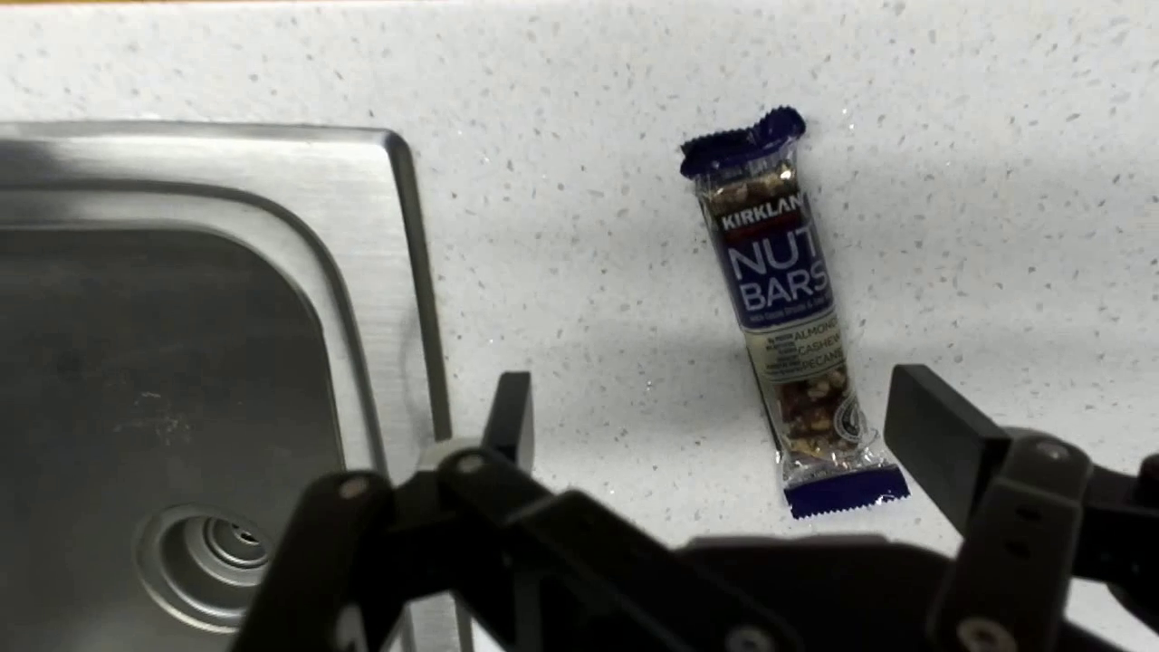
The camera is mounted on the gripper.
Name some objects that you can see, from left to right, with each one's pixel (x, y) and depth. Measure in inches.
stainless steel sink: [200, 326], 16.3 in
nut bar: [755, 209], 8.8 in

